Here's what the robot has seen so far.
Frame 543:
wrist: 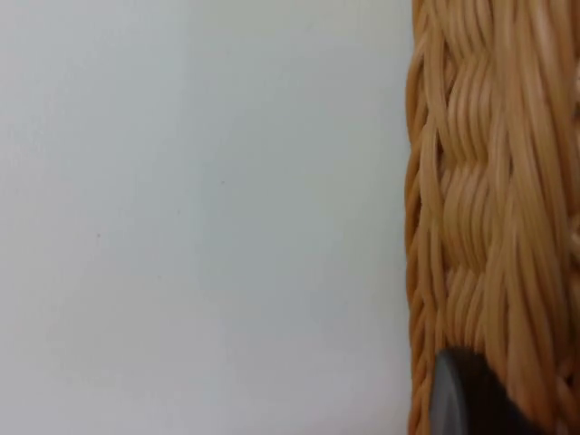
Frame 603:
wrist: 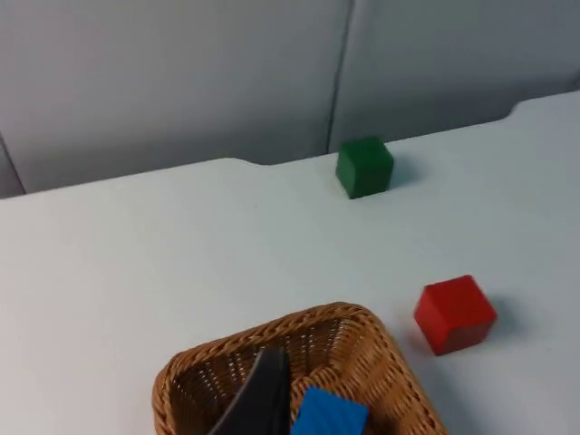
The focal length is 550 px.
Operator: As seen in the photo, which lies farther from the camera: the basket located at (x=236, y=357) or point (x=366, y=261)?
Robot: Point (x=366, y=261).
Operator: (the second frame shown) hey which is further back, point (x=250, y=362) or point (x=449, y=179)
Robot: Point (x=449, y=179).
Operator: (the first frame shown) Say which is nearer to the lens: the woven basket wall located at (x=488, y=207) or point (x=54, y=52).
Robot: The woven basket wall located at (x=488, y=207).
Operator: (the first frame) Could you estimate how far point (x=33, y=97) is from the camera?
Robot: 132 mm.
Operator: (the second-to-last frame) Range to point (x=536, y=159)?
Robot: 93 mm.
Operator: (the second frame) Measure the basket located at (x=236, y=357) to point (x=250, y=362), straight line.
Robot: 16 mm.
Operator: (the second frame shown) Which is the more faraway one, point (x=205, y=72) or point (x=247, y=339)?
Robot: Point (x=205, y=72).
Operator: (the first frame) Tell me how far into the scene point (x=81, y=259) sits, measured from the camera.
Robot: 137 mm.
